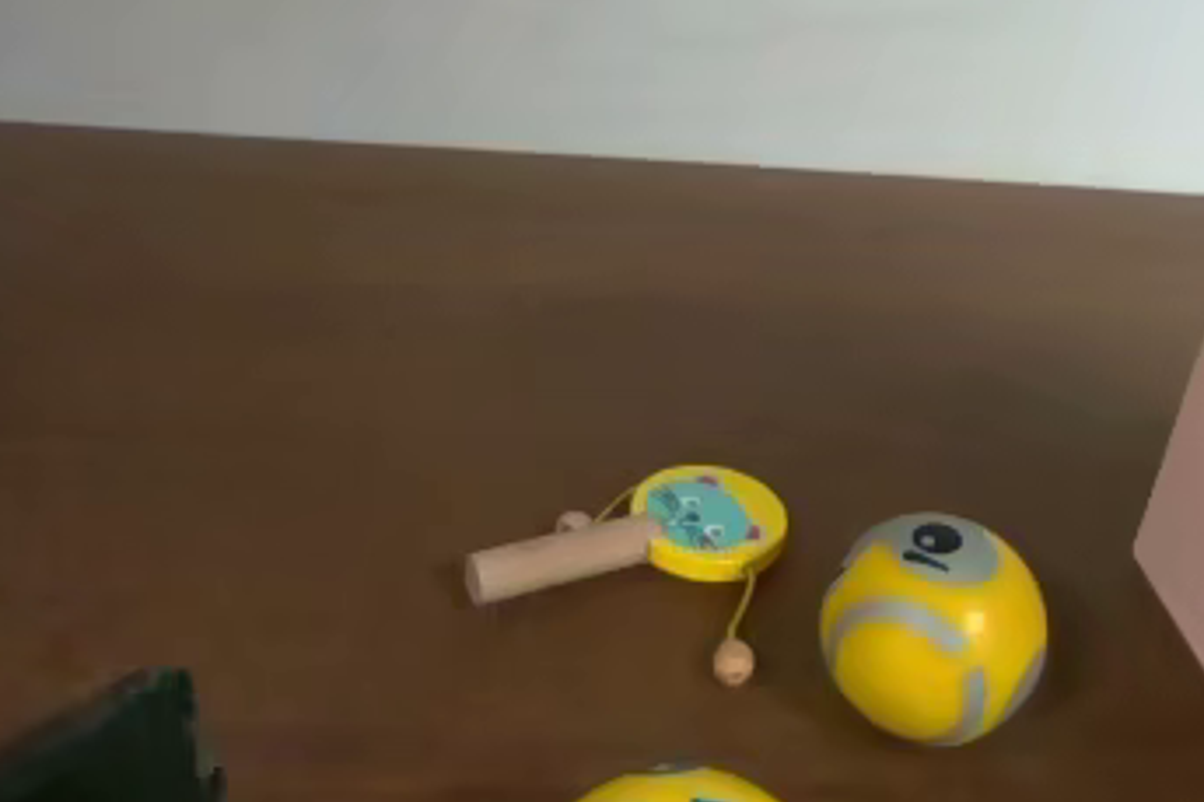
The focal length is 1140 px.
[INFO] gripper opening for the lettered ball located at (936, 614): 5 centimetres
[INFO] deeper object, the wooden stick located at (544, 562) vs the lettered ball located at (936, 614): the wooden stick
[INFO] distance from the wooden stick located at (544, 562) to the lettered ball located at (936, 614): 12 centimetres
